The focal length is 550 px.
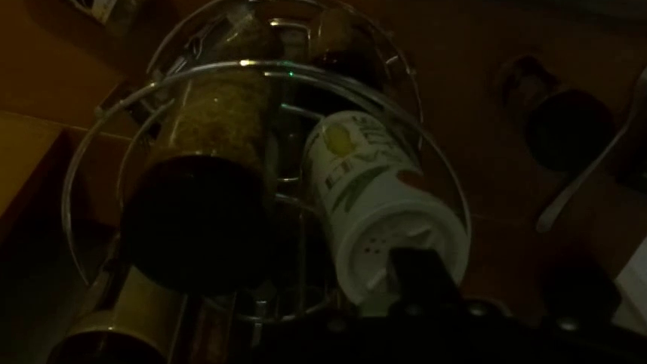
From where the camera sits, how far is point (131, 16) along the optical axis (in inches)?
12.73

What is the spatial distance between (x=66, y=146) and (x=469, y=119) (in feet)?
0.963

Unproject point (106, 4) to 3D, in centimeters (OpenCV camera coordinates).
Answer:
(-12.1, -9.9, 31.6)

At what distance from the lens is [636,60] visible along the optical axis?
386 mm

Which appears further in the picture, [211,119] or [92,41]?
[92,41]

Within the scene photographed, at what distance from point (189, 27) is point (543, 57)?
9.34 inches

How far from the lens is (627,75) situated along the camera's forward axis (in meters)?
0.391

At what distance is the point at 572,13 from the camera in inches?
14.47

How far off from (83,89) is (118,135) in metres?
0.040

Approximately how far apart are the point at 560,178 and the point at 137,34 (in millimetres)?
328

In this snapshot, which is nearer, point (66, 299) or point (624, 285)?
point (66, 299)

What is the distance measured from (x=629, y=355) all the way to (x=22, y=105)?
40.5 cm

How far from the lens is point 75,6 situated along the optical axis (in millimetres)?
319

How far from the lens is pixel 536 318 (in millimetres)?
515

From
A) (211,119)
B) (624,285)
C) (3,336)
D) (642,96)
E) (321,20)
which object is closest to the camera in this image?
(211,119)

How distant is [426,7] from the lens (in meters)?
0.364

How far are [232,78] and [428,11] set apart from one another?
191mm

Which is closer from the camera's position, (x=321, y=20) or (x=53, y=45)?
(x=321, y=20)

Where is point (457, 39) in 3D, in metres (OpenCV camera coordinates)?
(0.089, -0.094, 0.376)

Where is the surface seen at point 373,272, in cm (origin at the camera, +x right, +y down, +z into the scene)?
(1.6, 2.9, 17.4)

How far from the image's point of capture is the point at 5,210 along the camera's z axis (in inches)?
12.64

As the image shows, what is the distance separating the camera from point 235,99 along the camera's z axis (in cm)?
20.6

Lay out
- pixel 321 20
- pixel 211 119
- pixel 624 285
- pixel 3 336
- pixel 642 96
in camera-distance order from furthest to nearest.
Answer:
pixel 624 285
pixel 642 96
pixel 3 336
pixel 321 20
pixel 211 119
